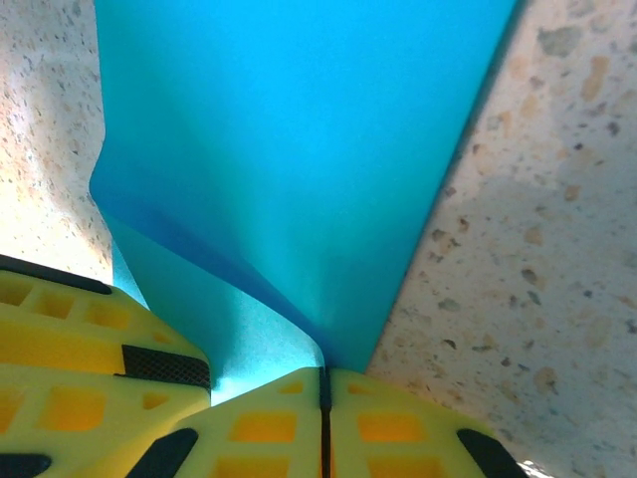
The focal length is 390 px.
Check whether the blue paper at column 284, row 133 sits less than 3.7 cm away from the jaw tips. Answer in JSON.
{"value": false}
